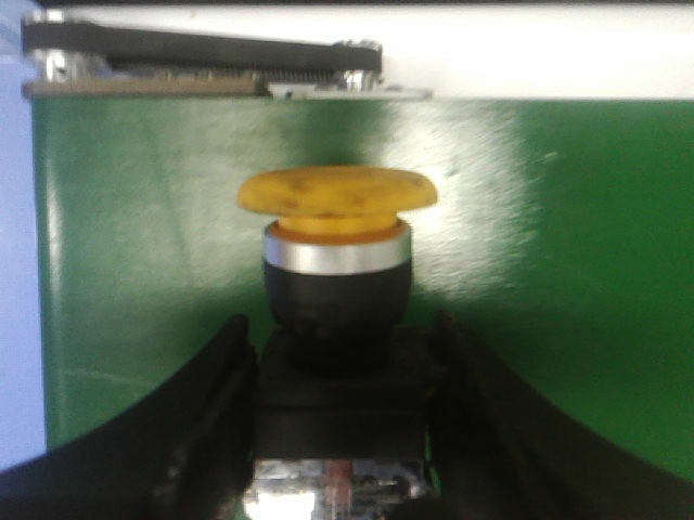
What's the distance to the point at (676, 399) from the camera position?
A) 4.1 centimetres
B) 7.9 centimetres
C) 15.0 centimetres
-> C)
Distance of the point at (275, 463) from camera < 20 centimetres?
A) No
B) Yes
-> B)
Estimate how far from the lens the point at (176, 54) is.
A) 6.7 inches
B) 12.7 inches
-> A)
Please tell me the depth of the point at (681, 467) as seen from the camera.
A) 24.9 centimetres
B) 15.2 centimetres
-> B)
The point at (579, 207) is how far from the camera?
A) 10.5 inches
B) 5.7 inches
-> B)
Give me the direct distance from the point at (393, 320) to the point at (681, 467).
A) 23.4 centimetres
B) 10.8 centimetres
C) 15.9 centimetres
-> B)
